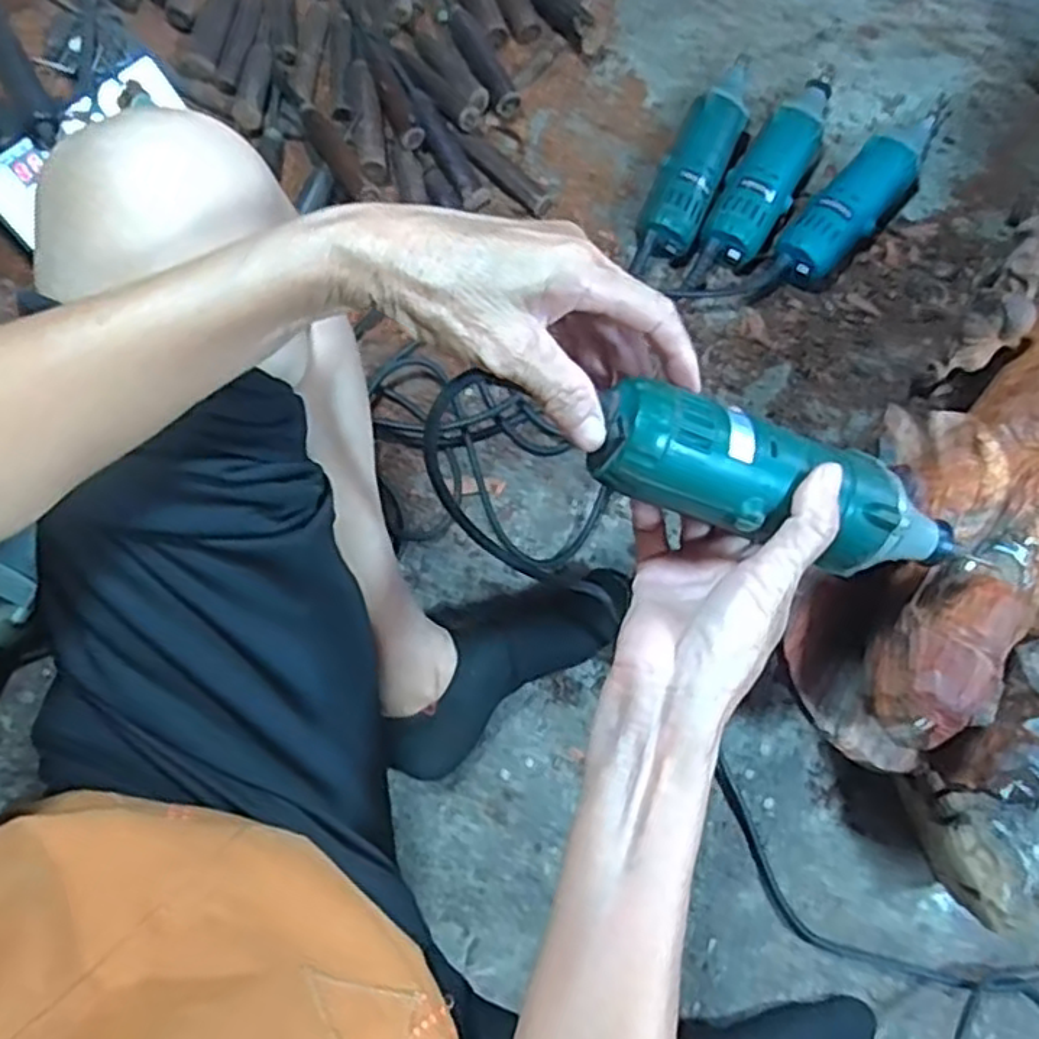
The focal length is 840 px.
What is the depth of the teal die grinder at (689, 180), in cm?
74.7
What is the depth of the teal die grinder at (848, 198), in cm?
74.1
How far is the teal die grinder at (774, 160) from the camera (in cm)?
75.1
